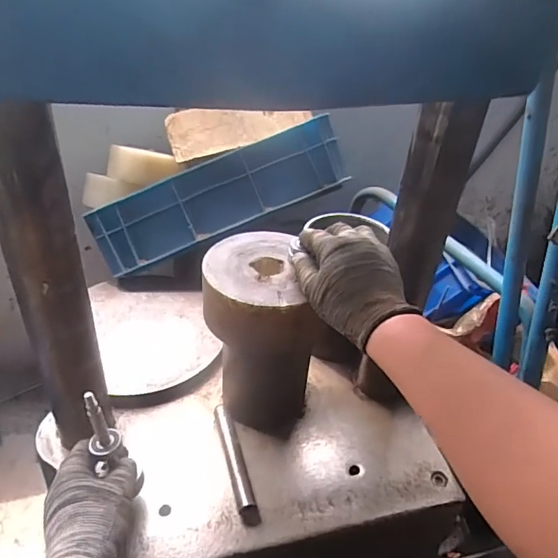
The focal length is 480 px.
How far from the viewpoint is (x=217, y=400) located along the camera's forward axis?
65.6cm

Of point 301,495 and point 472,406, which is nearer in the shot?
point 472,406

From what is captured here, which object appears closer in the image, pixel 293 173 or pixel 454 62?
pixel 454 62

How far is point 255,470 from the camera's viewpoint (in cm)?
57.3

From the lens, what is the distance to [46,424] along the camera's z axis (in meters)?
0.605

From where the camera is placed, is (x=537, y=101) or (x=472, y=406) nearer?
(x=472, y=406)

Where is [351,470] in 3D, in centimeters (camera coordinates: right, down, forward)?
(8.8, 23.2, 58.6)

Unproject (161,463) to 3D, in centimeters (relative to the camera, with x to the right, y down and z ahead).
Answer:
(-14.1, 22.1, 57.8)

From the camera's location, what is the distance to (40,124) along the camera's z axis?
369mm

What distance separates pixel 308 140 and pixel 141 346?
41.4 centimetres

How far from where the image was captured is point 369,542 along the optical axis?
0.825m

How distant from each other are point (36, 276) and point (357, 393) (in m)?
0.439

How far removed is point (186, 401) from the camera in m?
0.652

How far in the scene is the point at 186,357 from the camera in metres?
0.688

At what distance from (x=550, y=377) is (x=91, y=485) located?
1.032 metres

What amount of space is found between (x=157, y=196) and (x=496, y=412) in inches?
23.87

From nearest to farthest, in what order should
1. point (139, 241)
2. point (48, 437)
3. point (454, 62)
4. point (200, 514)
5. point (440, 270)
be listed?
point (454, 62) < point (200, 514) < point (48, 437) < point (139, 241) < point (440, 270)

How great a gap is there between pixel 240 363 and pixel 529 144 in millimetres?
436

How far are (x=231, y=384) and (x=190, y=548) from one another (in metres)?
0.189

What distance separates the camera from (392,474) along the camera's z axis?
585 millimetres

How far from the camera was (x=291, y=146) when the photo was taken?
0.784 metres

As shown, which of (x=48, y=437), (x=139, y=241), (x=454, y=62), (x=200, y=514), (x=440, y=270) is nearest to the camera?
(x=454, y=62)

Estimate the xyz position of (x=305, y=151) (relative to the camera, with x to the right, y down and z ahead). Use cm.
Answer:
(4.3, -20.7, 78.4)
